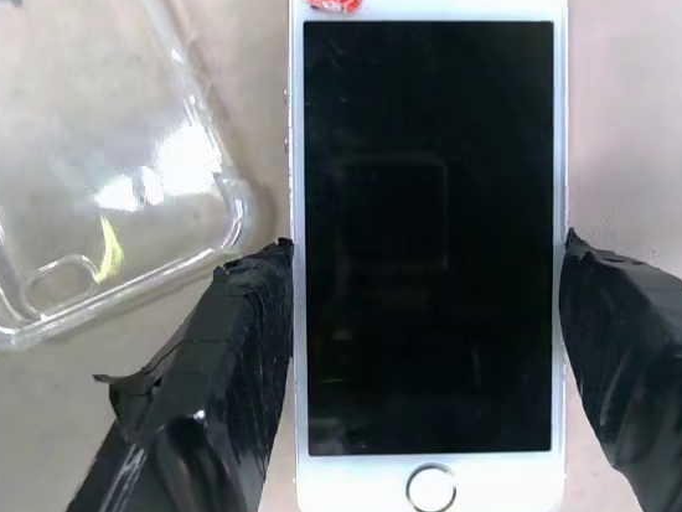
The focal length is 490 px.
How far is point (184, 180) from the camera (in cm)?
10.6
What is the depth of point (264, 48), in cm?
10.6
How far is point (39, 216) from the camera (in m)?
0.106
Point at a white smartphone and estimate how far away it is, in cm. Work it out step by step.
Pixel: (427, 67)
Endpoints: (293, 231), (566, 231)
Size in the image = 566 − 293 = 273 px
Real size ≈ 5.3 cm
Depth = focal length × real size ÷ size in the image = 490 × 5.3 ÷ 273 = 9.5 cm
